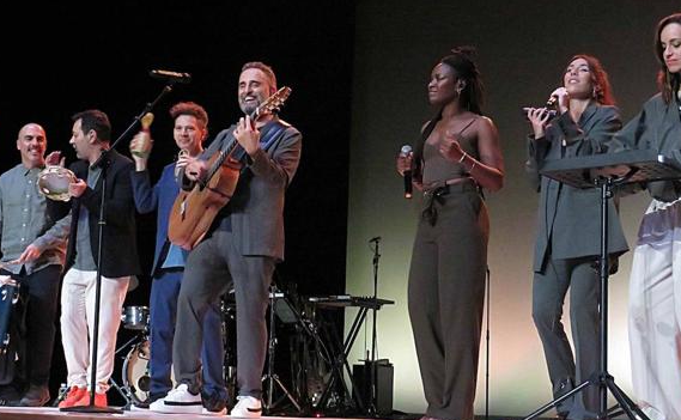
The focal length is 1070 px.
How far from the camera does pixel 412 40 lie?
27.9 ft

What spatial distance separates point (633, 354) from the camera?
3.97 m

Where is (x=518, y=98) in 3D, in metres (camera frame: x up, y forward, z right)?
(0.83, 8.01, 1.33)

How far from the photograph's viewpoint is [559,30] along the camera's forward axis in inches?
312

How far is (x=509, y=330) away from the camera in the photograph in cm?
801

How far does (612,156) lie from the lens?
3.64 meters

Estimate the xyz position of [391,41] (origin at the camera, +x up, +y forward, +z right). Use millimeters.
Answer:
(1350, 8592, 412)

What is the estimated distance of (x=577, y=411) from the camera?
424cm

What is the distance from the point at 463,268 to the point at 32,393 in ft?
10.0

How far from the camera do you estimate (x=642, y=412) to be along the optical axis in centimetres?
372

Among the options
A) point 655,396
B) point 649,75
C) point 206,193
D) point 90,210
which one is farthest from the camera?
point 649,75

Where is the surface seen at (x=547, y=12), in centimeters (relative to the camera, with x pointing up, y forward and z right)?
(147, 798, 154)

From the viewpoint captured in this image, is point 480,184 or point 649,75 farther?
point 649,75

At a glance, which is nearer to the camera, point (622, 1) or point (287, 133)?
point (287, 133)

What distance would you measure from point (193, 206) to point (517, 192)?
370 centimetres

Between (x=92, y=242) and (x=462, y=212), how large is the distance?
7.83 feet

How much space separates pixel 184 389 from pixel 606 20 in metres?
4.44

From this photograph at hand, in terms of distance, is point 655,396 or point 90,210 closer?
point 655,396

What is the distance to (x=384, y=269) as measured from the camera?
855 cm

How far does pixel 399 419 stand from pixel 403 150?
10.4 feet

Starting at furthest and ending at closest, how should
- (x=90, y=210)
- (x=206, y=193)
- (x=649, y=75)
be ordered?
(x=649, y=75) > (x=90, y=210) > (x=206, y=193)

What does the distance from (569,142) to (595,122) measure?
21 cm

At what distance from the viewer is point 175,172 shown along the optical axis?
18.0 feet
